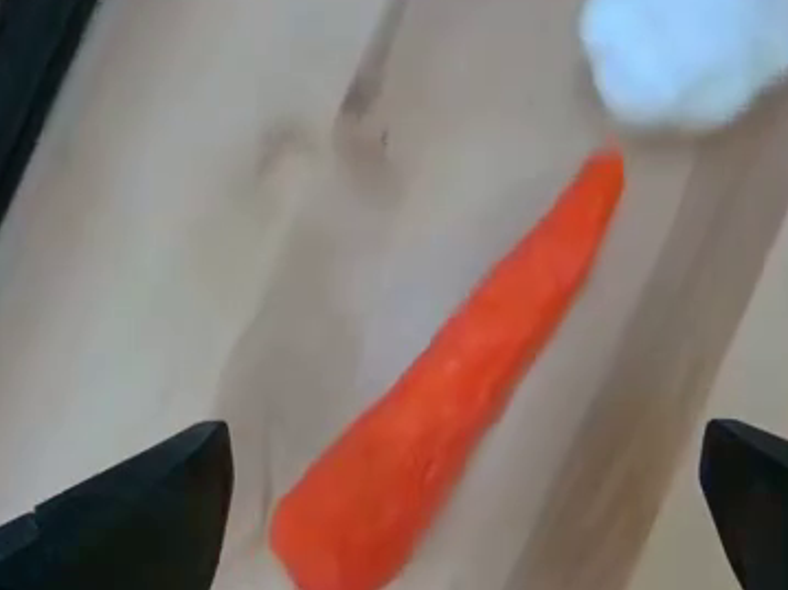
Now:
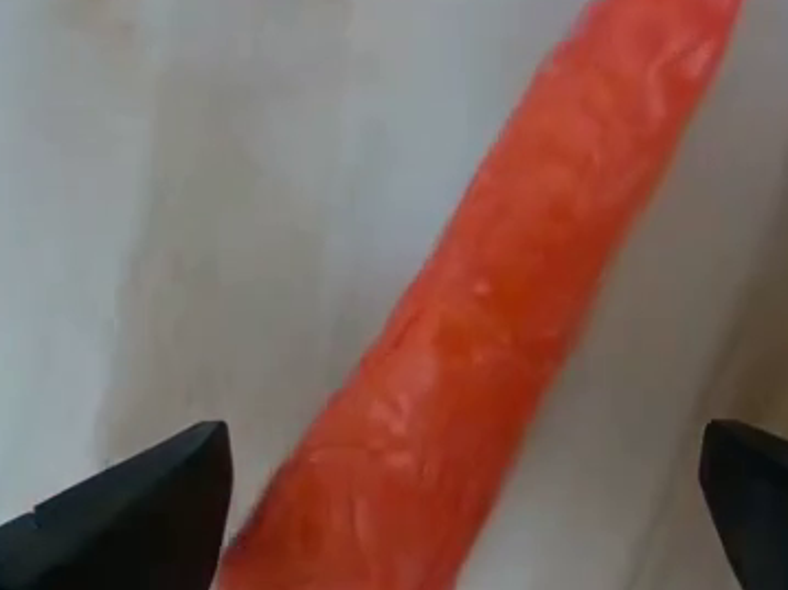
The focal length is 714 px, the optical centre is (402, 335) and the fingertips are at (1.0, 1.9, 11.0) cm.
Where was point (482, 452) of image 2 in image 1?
[440, 464]
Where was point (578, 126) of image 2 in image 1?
[509, 295]
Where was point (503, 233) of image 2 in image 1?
[463, 345]
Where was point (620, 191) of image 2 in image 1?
[529, 330]
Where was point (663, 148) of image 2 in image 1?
[555, 312]
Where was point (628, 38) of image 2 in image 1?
[539, 257]
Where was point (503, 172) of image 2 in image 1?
[466, 313]
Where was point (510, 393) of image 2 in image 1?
[459, 434]
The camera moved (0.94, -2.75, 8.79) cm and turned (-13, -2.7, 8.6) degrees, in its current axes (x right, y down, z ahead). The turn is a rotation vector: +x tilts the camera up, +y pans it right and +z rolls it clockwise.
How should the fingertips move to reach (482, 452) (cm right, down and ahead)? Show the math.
Match in image 1: (440, 464)
Lens distortion: small
Corrected for the turn = (440, 464) rotated by (13, 2.7, -8.6) degrees = (480, 292)
Disparity in y = 292 - 452 = -160 px
Pixels from centre = 292 - 335 = -43 px
Depth = (focal length · move down - pixels from centre · move ahead) / disparity = (714 · (-2.75) - (-43) · 8.79) / (-160) = (-1963.5 - (-377.97)) / (-160) = -1585.53 / (-160) = 9.9 cm
Right of the camera = (x - centre x) · depth / focal length = (482 - 402) · 9.9 / 714 = 1.1 cm
Down from the camera = (y - centre y) · depth / focal length = (452 - 335) · 9.9 / 714 = 1.6 cm
From the fingertips = (right, down, depth) - fingertips = (1.1, 1.6, 9.9) - (1.0, 1.9, 11.0) = (0.1, -0.3, -1.1) cm
Between the fingers? yes
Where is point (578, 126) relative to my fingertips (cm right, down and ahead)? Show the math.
Match in image 1: (509, 295)
Lens distortion: small
Corrected for the turn = (509, 295) rotated by (13, 2.7, -8.6) degrees = (529, 108)
Disparity in x = 529 - 578 = -49 px
Pixels from centre = 529 - 402 = 127 px
Depth = (focal length · move right - pixels from centre · move ahead) / disparity = (714 · 0.94 - 127 · 8.79) / (-49) = (671.16 - 1116.33) / (-49) = -445.17 / (-49) = 9.1 cm
Right of the camera = (x - centre x) · depth / focal length = (578 - 402) · 9.1 / 714 = 2.2 cm
Down from the camera = (y - centre y) · depth / focal length = (126 - 335) · 9.1 / 714 = -2.7 cm
From the fingertips = (right, down, depth) - fingertips = (2.2, -2.7, 9.1) - (1.0, 1.9, 11.0) = (1.2, -4.6, -1.9) cm
Between the fingers? no
